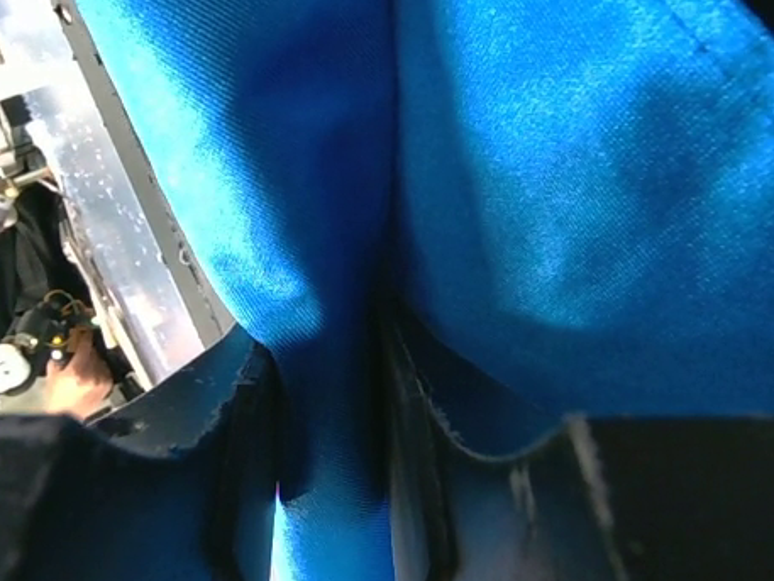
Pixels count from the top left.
Guess how far the napkin located at [554, 136] is from the lens. [millimetres] Roughly is fine. Return JSON. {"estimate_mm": 85}
How much left-right adjustment before the fingers are lined up with the napkin located at [554, 136] (millimetres)? Roughly is fine. Return JSON. Positive means right. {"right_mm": 29}
